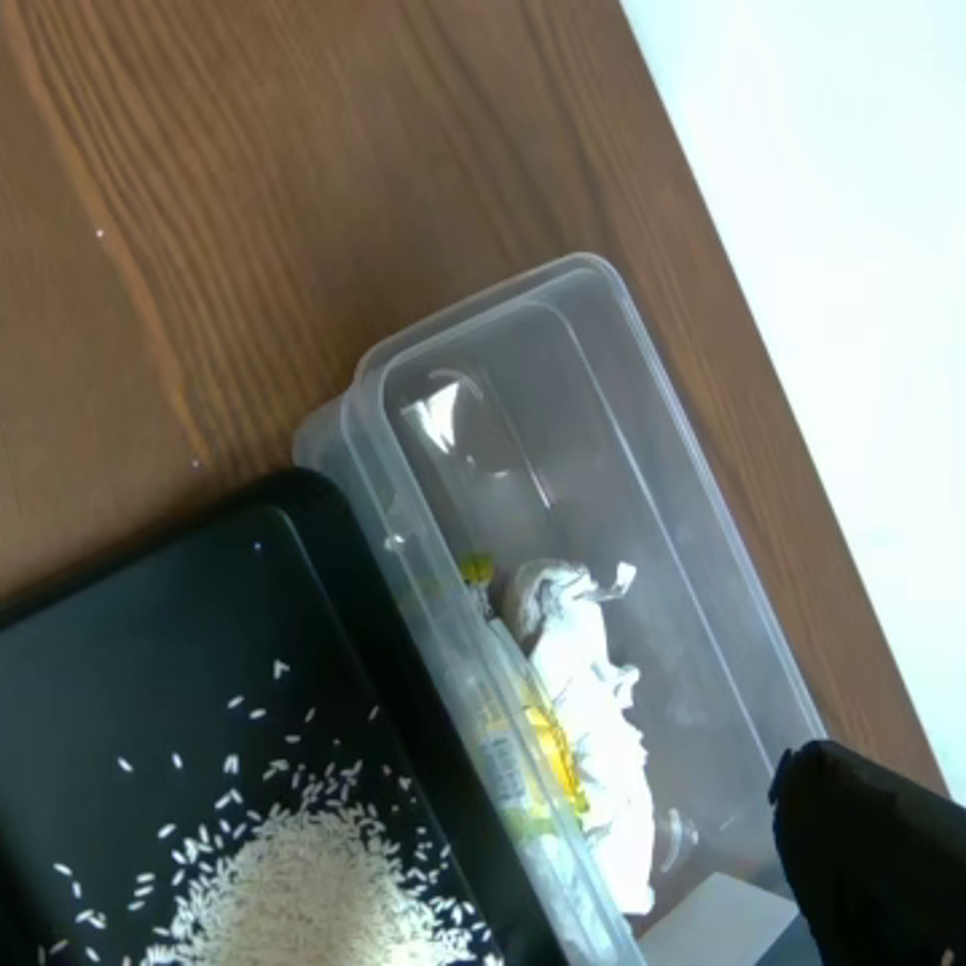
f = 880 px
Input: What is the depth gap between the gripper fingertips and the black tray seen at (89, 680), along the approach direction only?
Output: ~0.198m.
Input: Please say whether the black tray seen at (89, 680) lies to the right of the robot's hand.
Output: No.
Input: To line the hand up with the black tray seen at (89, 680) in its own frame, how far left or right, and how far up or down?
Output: Left 0.102m and down 0.143m.
